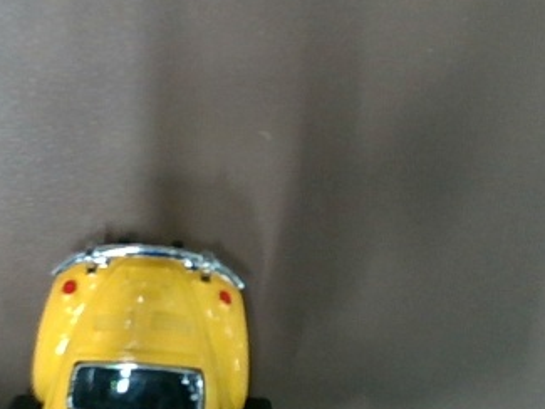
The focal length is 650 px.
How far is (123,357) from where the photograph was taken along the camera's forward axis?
126 mm

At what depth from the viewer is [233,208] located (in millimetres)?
142

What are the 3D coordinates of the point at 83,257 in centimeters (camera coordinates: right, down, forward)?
(-4.1, 1.2, 13.8)

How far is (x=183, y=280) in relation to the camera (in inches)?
5.35

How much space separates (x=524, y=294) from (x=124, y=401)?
0.095m

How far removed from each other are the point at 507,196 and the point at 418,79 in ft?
0.112

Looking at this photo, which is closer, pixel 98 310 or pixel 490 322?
pixel 98 310

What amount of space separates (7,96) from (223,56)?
45 mm

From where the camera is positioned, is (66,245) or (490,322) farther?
(490,322)

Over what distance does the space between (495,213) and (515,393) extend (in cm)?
4.7

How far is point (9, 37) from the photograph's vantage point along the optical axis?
0.124 meters

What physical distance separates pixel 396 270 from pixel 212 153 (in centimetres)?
5.0

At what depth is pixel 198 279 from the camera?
0.453ft

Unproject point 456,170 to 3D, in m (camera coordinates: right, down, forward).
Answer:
(0.040, -0.008, 0.148)

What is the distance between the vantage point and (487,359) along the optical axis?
0.535 feet

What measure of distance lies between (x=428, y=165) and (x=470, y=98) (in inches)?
0.65

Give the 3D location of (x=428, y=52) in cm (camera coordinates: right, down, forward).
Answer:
(3.2, -3.2, 14.0)

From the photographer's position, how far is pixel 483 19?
5.50 inches

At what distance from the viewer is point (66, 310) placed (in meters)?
0.132

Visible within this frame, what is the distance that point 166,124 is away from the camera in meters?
0.135
